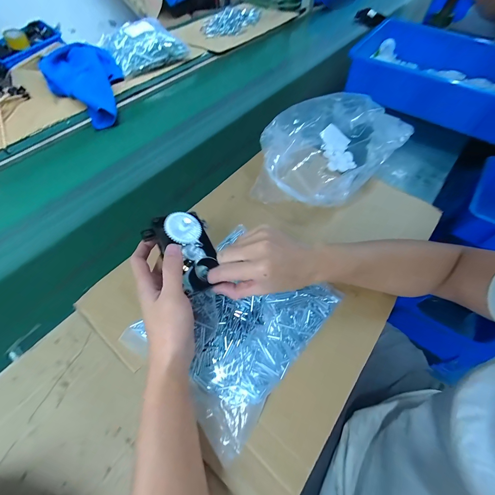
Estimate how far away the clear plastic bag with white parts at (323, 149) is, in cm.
46.3
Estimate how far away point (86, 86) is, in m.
0.616
